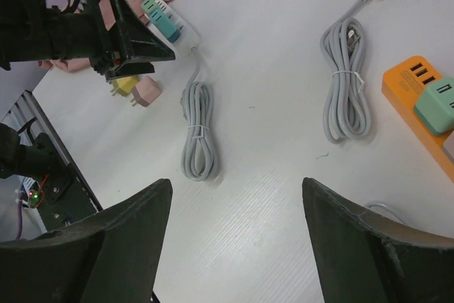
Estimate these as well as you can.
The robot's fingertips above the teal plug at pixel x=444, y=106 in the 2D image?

No.

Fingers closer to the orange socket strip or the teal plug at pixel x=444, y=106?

The teal plug.

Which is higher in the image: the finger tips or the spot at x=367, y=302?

The finger tips.

